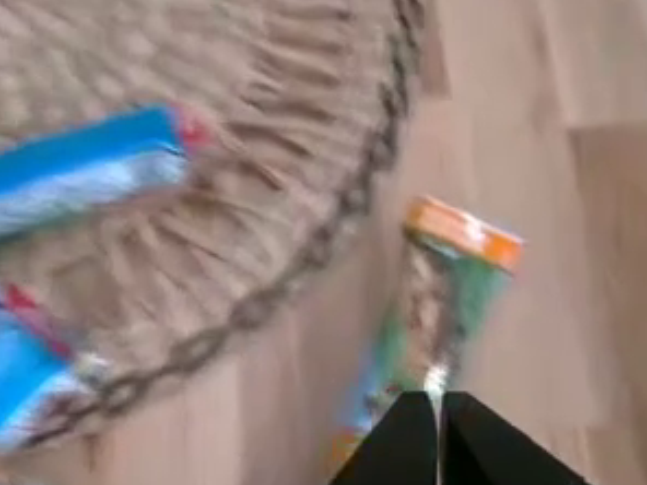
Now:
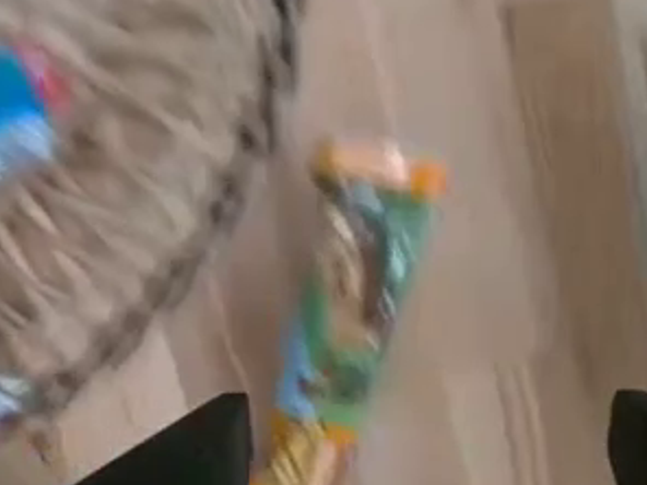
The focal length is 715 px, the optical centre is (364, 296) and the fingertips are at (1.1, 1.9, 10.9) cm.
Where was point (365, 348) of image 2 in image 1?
[432, 377]
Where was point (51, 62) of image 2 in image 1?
[194, 119]
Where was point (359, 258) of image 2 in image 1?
[435, 297]
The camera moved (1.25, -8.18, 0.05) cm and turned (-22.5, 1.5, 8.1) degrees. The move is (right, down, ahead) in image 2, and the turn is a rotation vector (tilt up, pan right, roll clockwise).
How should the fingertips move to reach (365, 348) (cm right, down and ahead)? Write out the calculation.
Match in image 1: (432, 377)
Lens distortion: small
Without the rotation = (432, 377) rotated by (22.5, -1.5, -8.1) degrees = (406, 82)
Disparity in y = 82 - 348 = -266 px
Pixels from centre = 82 - 296 = -214 px
Depth = (focal length * move down - pixels from centre * move ahead) / disparity = (715 * (-8.18) - (-214) * 0.05) / (-266) = (-5848.7 - (-10.7)) / (-266) = -5838 / (-266) = 21.9 cm
Right of the camera = (x - centre x) * depth / focal length = (365 - 364) * 21.9 / 715 = 0.0 cm
Down from the camera = (y - centre y) * depth / focal length = (348 - 296) * 21.9 / 715 = 1.6 cm
From the fingertips = (right, down, depth) - fingertips = (0.0, 1.6, 21.9) - (1.1, 1.9, 10.9) = (-1.1, -0.3, 11.0) cm
Between the fingers? no
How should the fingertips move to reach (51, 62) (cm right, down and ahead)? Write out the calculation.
Match in image 1: (194, 119)
Lens distortion: small
Without the rotation = (194, 119) rotated by (22.5, -1.5, -8.1) degrees = (87, -197)
Disparity in y = -197 - 62 = -259 px
Pixels from centre = -197 - 296 = -493 px
Depth = (focal length * move down - pixels from centre * move ahead) / disparity = (715 * (-8.18) - (-493) * 0.05) / (-259) = (-5848.7 - (-24.65)) / (-259) = -5824.05 / (-259) = 22.5 cm
Right of the camera = (x - centre x) * depth / focal length = (51 - 364) * 22.5 / 715 = -9.8 cm
Down from the camera = (y - centre y) * depth / focal length = (62 - 296) * 22.5 / 715 = -7.4 cm
From the fingertips = (right, down, depth) - fingertips = (-9.8, -7.4, 22.5) - (1.1, 1.9, 10.9) = (-10.9, -9.3, 11.6) cm
Between the fingers? no
